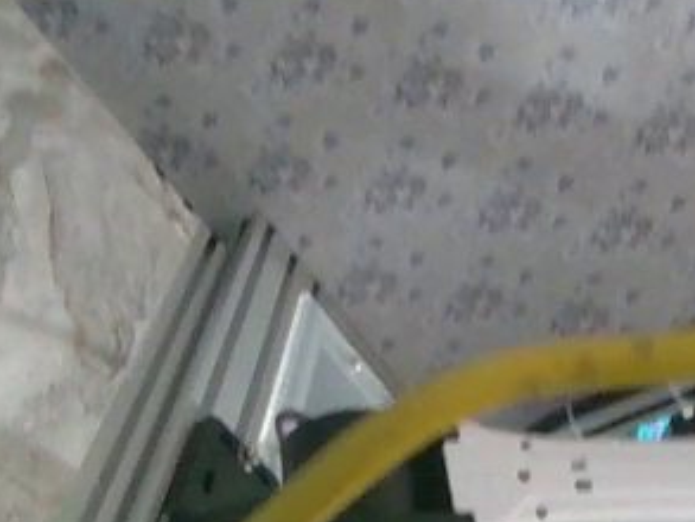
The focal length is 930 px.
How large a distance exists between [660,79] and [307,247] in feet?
0.949

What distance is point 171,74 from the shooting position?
667mm

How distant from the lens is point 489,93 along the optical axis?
0.648 meters

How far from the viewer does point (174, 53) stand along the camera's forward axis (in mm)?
658

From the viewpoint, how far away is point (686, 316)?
2.392ft

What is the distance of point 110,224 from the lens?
1.813ft

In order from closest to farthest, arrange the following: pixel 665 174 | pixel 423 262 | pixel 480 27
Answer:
pixel 480 27
pixel 665 174
pixel 423 262

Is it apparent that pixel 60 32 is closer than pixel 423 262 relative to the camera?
Yes

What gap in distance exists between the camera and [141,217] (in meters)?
0.582

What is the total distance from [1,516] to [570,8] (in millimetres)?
451

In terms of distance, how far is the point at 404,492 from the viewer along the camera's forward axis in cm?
39.6

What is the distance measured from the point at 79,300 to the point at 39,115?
0.114 meters

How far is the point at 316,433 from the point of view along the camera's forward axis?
0.404 m

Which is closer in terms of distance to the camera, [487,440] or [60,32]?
[487,440]

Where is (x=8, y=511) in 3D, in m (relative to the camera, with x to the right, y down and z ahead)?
(-0.142, 0.106, 0.403)

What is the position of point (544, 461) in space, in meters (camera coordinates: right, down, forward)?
(0.091, 0.093, 0.421)

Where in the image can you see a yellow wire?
[632,361]

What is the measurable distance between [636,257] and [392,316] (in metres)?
0.200
